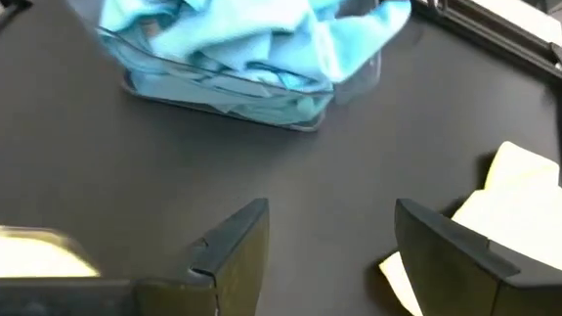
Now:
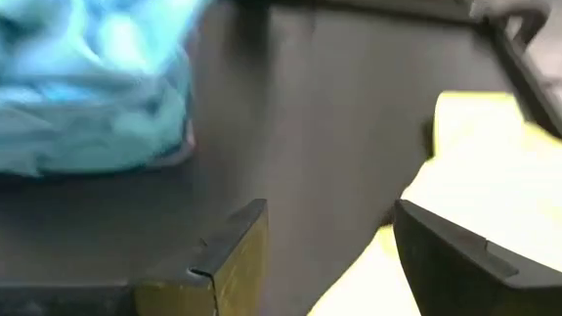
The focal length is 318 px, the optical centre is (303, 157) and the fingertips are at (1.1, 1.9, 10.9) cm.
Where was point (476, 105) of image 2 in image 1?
[530, 163]
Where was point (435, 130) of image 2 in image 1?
[491, 169]
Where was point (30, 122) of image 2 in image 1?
[260, 91]
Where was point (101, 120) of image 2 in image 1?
[292, 99]
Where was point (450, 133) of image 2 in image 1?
[501, 176]
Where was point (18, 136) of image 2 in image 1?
[242, 94]
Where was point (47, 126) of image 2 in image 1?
[265, 94]
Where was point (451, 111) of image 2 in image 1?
[508, 160]
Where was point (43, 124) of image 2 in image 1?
[265, 93]
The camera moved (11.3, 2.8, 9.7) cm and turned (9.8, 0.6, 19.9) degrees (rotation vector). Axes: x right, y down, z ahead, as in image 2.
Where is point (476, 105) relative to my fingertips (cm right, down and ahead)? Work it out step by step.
In image 1: (530, 163)
Lens distortion: small
Without the rotation = (530, 163) rotated by (-9.8, -0.6, -19.9) degrees = (522, 140)
Shift in x = 522 - 476 = 46 px
Pixels from centre = 522 - 303 = 219 px
Depth = (focal length · move right - pixels from centre · move ahead) / shift = (318 · 11.3 - 219 · 9.7) / 46 = (3593.4 - 2124.3) / 46 = 1469.1 / 46 = 31.9 cm
Right of the camera ≈ 17.5 cm
Down from the camera ≈ -5.3 cm
Offset = (right, down, depth) - fingertips = (17.5, -5.3, 31.9) - (1.1, 1.9, 10.9) = (16.4, -7.2, 21.0) cm
If I closed now, would that point be between the fingertips? no
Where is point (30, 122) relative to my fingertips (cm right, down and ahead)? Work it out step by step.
In image 1: (260, 91)
Lens distortion: small
Without the rotation = (260, 91) rotated by (-9.8, -0.6, -19.9) degrees = (247, 164)
Shift in x = 247 - 30 = 217 px
Pixels from centre = 247 - 303 = -56 px
Depth = (focal length · move right - pixels from centre · move ahead) / shift = (318 · 11.3 - (-56) · 9.7) / 217 = (3593.4 - (-543.2)) / 217 = 4136.6 / 217 = 19.1 cm
Right of the camera ≈ -16.7 cm
Down from the camera ≈ -2.1 cm
Offset = (right, down, depth) - fingertips = (-16.7, -2.1, 19.1) - (1.1, 1.9, 10.9) = (-17.8, -4.0, 8.2) cm
If I closed now, would that point be between the fingertips? no
